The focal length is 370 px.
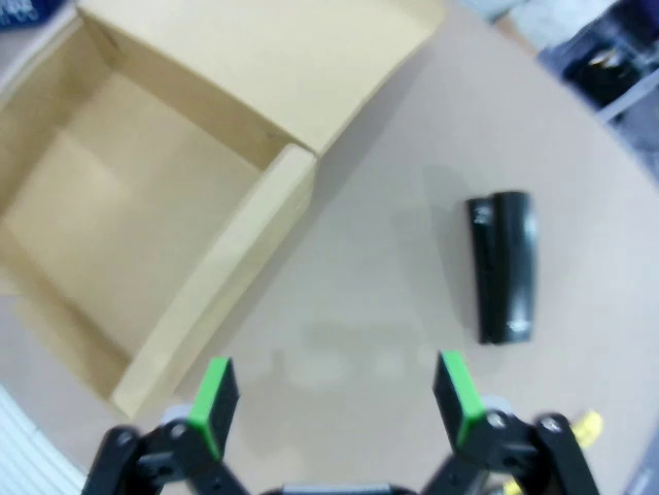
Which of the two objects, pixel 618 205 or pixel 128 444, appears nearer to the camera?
pixel 128 444

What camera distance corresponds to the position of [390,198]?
288 mm

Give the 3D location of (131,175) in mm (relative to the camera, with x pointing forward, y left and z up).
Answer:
(267, 161, 64)

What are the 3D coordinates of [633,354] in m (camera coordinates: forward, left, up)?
(0.294, -0.326, -0.107)

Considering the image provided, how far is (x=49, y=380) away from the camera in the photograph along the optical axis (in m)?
0.233

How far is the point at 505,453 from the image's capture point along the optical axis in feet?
0.274

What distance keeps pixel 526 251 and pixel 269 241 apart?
18.1cm

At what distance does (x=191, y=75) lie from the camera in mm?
203

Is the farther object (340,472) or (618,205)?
(618,205)

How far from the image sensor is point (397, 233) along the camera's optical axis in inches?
11.19

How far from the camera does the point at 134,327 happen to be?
25.0 cm

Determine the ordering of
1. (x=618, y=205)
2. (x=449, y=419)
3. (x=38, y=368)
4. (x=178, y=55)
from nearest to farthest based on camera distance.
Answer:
(x=449, y=419), (x=178, y=55), (x=38, y=368), (x=618, y=205)

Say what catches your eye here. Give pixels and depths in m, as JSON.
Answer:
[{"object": "small black stapler", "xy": [503, 265], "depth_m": 0.251}]

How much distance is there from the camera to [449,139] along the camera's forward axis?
30.4cm

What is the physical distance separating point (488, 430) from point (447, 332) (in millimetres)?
194

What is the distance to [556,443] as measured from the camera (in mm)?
76

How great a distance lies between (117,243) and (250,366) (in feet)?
0.458

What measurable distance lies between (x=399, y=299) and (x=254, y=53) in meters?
0.200
